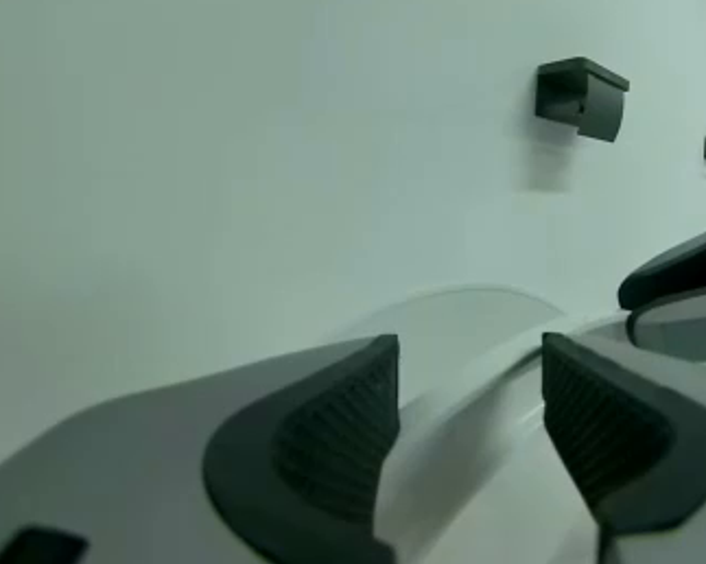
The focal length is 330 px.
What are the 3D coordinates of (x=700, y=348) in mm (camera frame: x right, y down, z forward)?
(138, 42, 94)

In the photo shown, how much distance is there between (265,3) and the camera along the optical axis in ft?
1.037

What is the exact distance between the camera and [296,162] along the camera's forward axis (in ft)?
1.317

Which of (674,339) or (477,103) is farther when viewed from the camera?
(477,103)

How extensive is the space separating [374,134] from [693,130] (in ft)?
4.054

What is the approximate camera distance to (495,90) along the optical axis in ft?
1.411

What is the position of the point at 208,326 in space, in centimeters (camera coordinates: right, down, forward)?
(-18.1, 6.0, 44.5)

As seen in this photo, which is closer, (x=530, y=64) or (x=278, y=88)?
(x=278, y=88)

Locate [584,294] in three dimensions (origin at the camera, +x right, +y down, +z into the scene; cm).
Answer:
(53.4, 6.1, 67.3)

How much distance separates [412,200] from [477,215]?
12.5 centimetres

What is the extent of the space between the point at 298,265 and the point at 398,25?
0.351 metres

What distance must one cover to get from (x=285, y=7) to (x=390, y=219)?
12.19 inches

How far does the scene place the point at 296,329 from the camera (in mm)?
480

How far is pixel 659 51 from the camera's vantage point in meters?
0.499

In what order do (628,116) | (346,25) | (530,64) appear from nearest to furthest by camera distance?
(346,25) < (530,64) < (628,116)

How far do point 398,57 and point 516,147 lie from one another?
0.260m

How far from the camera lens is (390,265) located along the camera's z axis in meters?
0.488

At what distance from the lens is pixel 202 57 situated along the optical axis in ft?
1.075

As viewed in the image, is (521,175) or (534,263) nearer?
(521,175)

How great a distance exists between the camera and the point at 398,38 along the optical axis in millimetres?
366

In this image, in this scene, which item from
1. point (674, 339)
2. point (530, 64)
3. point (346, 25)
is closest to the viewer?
point (674, 339)

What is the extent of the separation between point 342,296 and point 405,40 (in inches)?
14.48

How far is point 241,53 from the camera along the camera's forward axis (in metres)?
0.336
